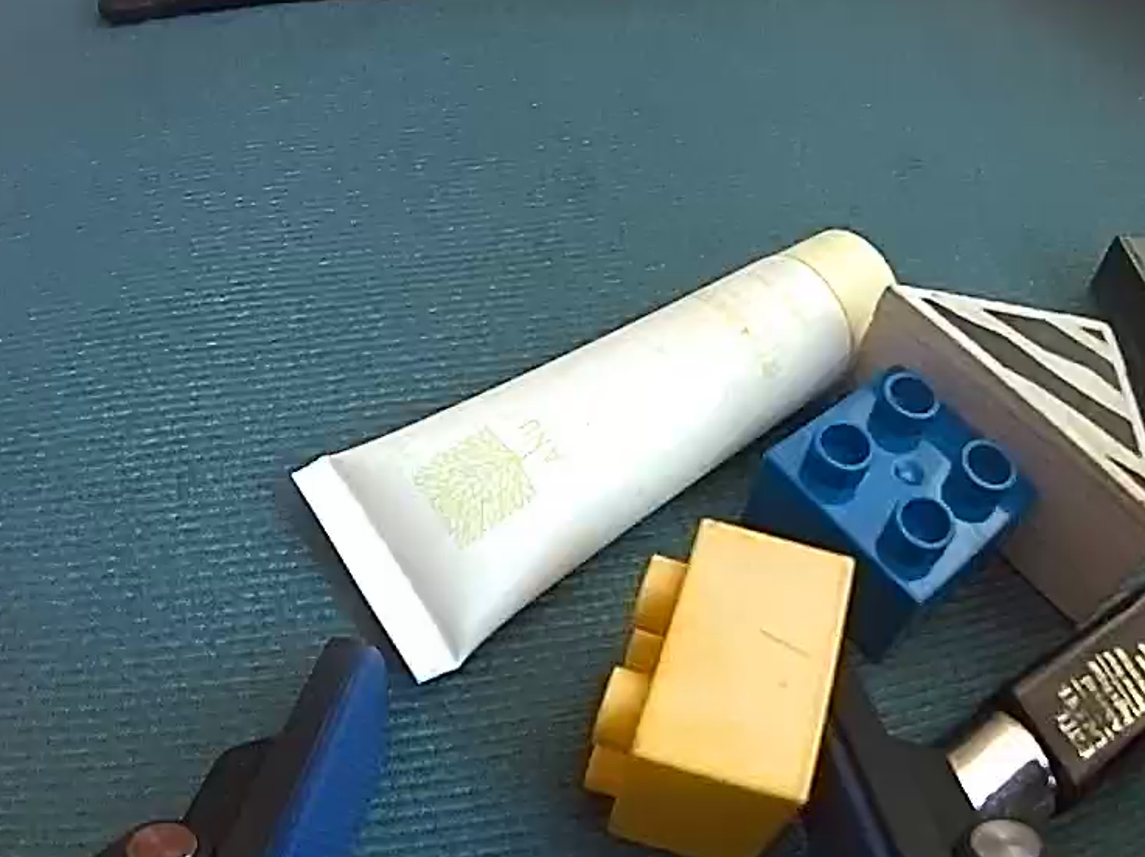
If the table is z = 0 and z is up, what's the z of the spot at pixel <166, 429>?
0.0cm.

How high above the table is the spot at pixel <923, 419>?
2.3cm.

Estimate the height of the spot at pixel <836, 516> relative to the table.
1.8cm.

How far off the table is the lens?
12.2cm.

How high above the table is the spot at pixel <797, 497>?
1.7cm.

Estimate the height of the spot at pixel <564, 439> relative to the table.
1.6cm.

